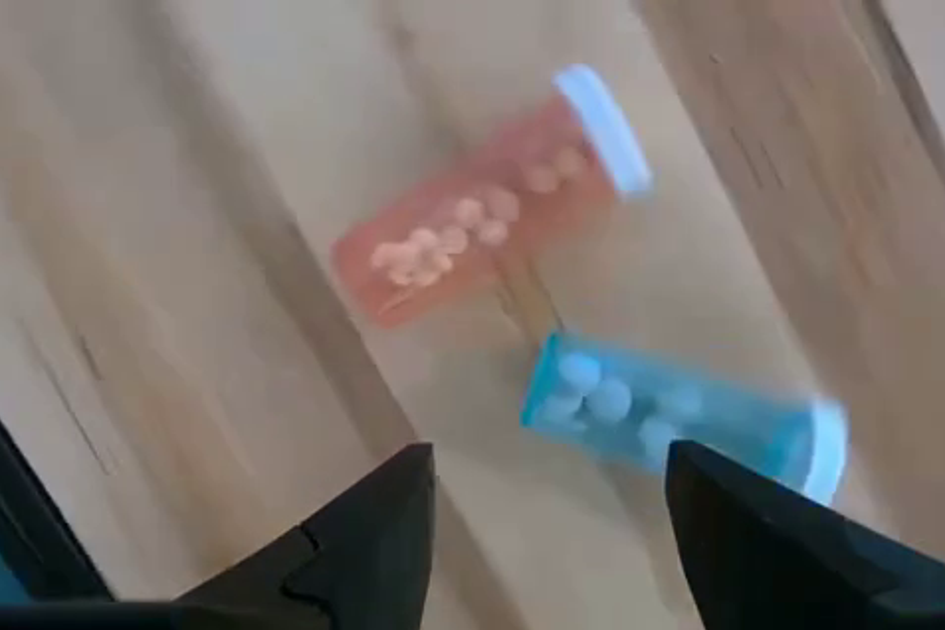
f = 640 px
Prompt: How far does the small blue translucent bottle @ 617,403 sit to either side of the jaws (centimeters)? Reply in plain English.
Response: It comes to 1.6 cm to the right.

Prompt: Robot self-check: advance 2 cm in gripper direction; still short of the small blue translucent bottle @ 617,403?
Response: Yes.

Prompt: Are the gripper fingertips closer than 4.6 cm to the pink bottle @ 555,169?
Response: No.

